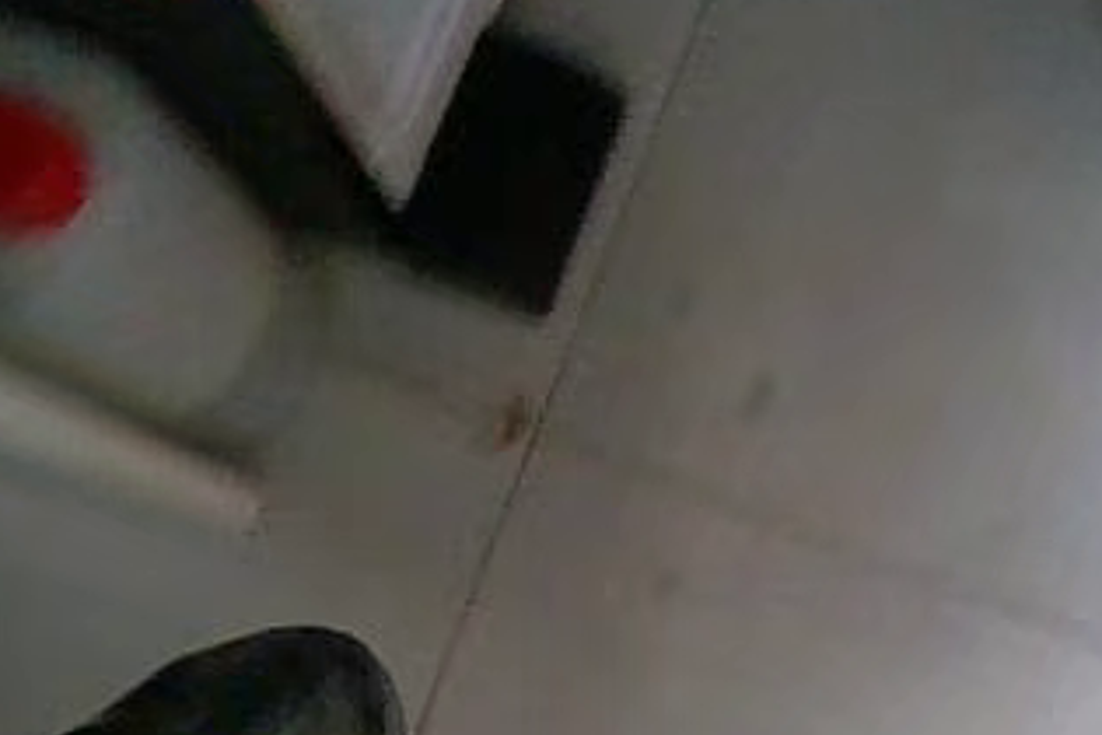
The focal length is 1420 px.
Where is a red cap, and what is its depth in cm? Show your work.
Pixel: (15, 162)
Endpoints: (6, 89), (6, 239)
Span in pixels = 239 - 89 = 150 px
Real span ≈ 4.8 cm
Depth = focal length * real span / span in pixels = 1420 * 4.8 / 150 = 45.4 cm
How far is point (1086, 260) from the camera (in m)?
0.659
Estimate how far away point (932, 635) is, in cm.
65.4
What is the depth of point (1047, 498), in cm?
65.6
